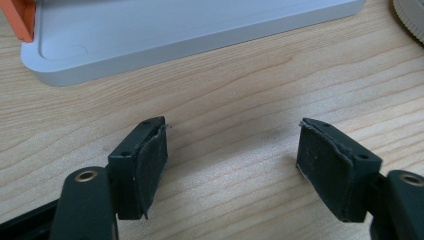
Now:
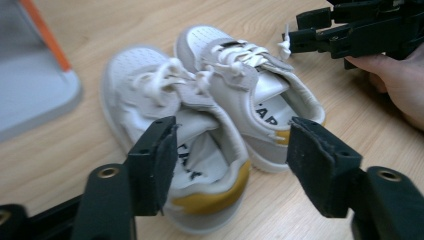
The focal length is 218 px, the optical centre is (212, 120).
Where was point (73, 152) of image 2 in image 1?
[370, 50]
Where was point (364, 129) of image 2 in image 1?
out of view
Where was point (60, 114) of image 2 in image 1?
[345, 15]
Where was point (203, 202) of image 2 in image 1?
out of view
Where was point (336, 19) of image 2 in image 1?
out of view
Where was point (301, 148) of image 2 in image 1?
on the gripper
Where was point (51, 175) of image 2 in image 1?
[354, 66]
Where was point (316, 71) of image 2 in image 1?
out of view
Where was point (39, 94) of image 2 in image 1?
out of view
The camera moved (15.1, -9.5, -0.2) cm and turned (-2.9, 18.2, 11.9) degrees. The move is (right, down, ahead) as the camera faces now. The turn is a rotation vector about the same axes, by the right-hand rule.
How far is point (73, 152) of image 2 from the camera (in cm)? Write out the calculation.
Same point in image 1: (370, 50)
Lens distortion: small
Without the rotation = (370, 50) rotated by (2.9, -18.2, -11.9) degrees = (268, 28)
Shift in x = 268 - 73 = 195 px
Pixels from centre = 268 - 212 = 56 px
Depth = (focal length * move right - pixels from centre * move ahead) / shift = (218 * 15.1 - 56 * (-0.2)) / 195 = (3291.8 - (-11.2)) / 195 = 3303 / 195 = 16.9 cm
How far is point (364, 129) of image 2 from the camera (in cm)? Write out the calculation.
Same point in image 1: out of view, so can't triangulate
Estimated depth ≈ 23.2 cm
